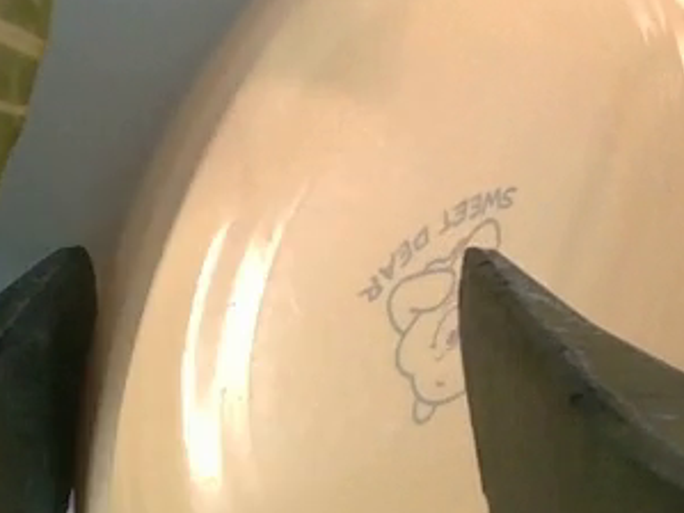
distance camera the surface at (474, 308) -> 136 millimetres.
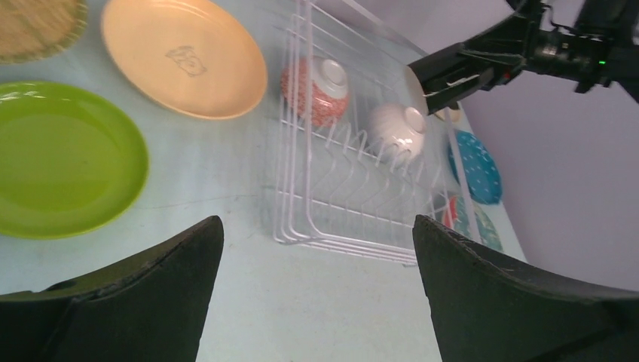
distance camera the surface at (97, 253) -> 290 millimetres.
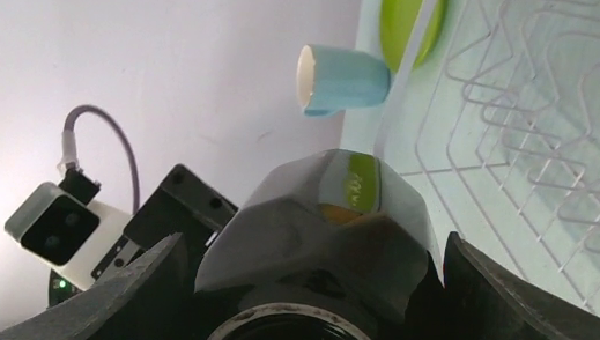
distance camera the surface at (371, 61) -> 669 millimetres.
